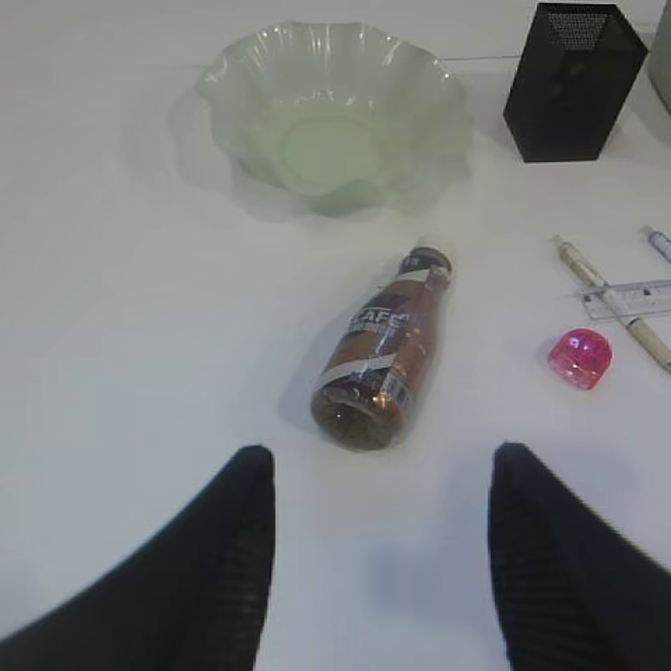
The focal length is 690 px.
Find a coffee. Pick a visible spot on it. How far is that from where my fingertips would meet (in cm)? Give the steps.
Where the fingertips would meet: at (384, 493), depth ≈ 12.0 cm
Coffee: at (382, 351), depth ≈ 40.1 cm
Ahead = object depth - fingertip depth = 40.1 - 12.0 = 28.1 cm
Right of the fingertips ≈ 0.4 cm
Down from the fingertips ≈ -0.9 cm
Distance = √(ahead² + right² + down²) = √(28.1² + 0.4² + (-0.9)²) = 28.1 cm
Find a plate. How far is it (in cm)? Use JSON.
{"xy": [327, 106], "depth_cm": 62.0}
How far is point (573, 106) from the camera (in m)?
0.58
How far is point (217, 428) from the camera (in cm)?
42.2
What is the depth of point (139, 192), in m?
0.54
